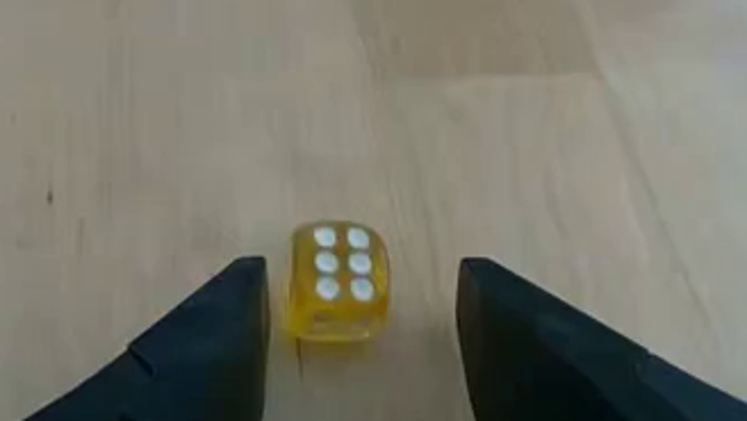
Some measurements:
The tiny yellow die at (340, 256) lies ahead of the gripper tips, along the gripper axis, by 5 mm.
